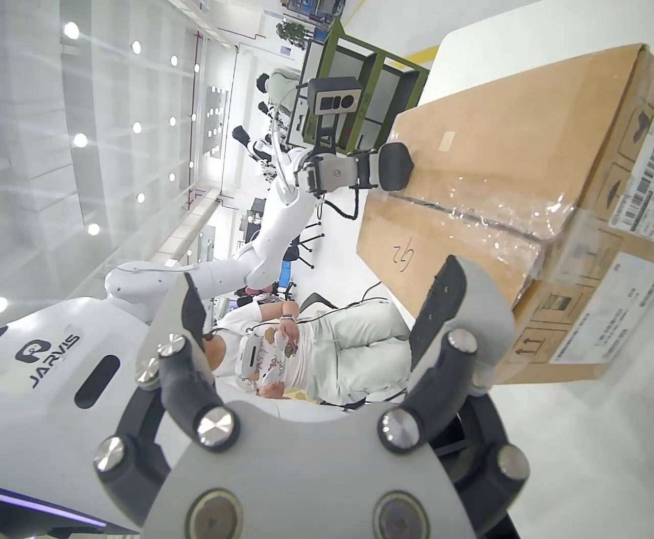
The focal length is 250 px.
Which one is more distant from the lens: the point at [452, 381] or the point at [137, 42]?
The point at [137, 42], I'd say.
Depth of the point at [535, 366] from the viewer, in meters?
Estimated at 0.19m.
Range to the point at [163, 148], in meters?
Looks like 5.21m.
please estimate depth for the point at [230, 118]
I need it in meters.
Its depth is about 5.68m.
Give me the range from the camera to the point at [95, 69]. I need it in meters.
Roughly 3.43m from the viewpoint.
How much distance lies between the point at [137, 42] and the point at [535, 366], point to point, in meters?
Best guess: 6.48m.
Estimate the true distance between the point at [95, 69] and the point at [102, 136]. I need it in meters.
The distance is about 1.01m.
